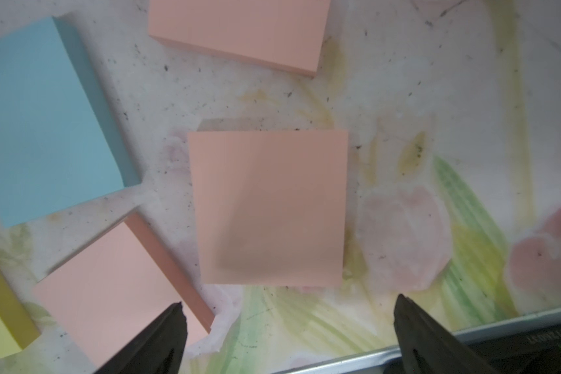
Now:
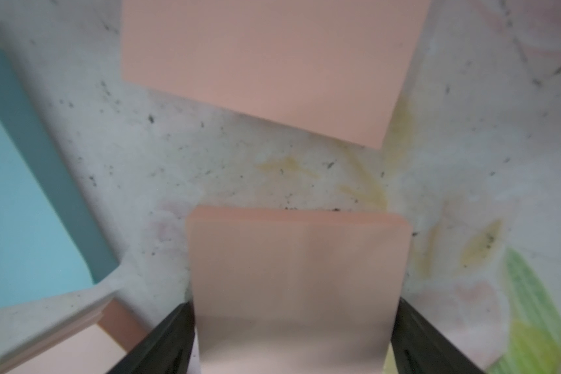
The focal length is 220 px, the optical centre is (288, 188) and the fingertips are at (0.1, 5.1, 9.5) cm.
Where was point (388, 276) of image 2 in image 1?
[336, 173]
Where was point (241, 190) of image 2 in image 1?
[227, 117]
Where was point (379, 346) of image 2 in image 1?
[337, 240]
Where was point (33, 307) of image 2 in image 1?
[78, 220]
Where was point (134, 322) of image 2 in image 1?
[151, 233]
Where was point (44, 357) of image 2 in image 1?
[87, 253]
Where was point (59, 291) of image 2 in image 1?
[101, 193]
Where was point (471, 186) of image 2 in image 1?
[396, 105]
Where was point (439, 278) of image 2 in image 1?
[384, 185]
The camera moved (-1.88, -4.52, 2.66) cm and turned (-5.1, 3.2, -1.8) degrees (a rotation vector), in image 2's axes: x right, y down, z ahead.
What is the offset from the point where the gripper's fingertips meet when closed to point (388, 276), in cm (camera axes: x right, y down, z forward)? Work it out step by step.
In image 1: (336, 173)
Lens distortion: small
Corrected for the turn = (336, 173) rotated by (5.1, -3.2, 1.8) degrees = (324, 155)
Disparity in y = 155 − 276 = -121 px
Pixels from centre = 155 − 188 = -33 px
Depth = (focal length × move down − pixels from centre × move ahead) ÷ disparity = (220 × (-4.52) − (-33) × 2.66) ÷ (-121) = (-994.4 − (-87.78)) ÷ (-121) = -906.62 ÷ (-121) = 7.5 cm
Right of the camera ≈ 3.4 cm
Down from the camera ≈ 2.8 cm
Offset = (right, down, depth) − fingertips = (3.4, 2.8, 7.5) − (0.1, 5.1, 9.5) = (3.3, -2.3, -2.0) cm
Between the fingers? no
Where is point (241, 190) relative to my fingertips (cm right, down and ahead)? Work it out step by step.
In image 1: (227, 117)
Lens distortion: small, but non-square pixels can throw off triangulation
Depth by eye ≈ 8.1 cm
Right of the camera = (x − centre x) × depth ÷ focal length = (241 − 288) × 8.1 ÷ 220 = -1.7 cm
Down from the camera = (y − centre y) × depth ÷ focal length = (190 − 188) × 8.1 ÷ 220 = 0.1 cm
Offset = (right, down, depth) − fingertips = (-1.7, 0.1, 8.1) − (0.1, 5.1, 9.5) = (-1.8, -5.0, -1.4) cm
Between the fingers? no
